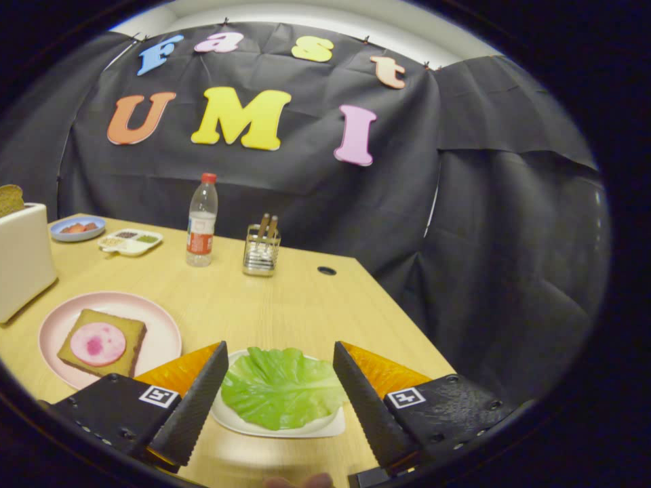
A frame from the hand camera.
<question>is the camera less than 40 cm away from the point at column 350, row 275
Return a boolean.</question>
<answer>false</answer>
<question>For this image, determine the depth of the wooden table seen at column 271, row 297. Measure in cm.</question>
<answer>41 cm</answer>
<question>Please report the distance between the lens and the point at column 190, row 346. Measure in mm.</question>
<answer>219 mm</answer>
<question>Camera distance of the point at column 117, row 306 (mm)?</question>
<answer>198 mm</answer>
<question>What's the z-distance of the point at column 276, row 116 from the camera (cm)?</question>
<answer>69 cm</answer>
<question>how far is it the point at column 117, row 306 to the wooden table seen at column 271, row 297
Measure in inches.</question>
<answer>11 in</answer>
